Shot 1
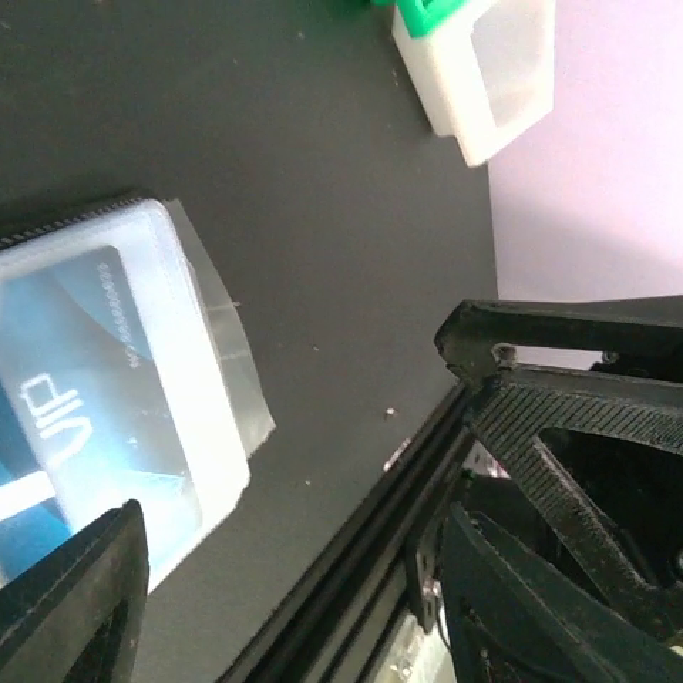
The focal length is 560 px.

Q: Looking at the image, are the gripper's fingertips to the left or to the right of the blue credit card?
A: right
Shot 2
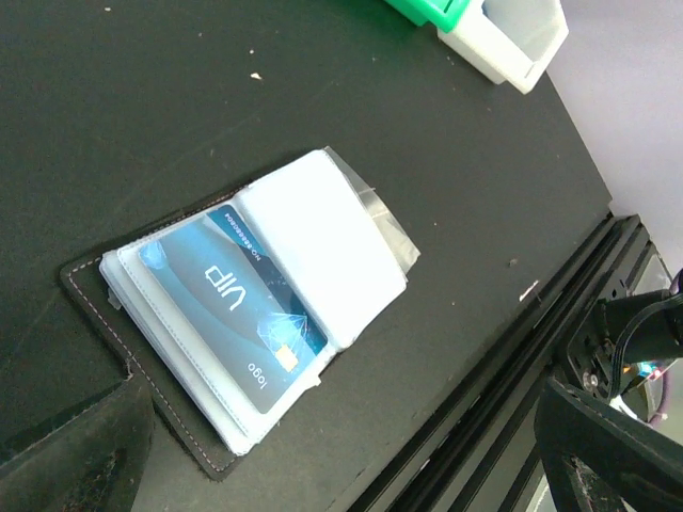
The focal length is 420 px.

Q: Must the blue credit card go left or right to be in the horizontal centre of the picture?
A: right
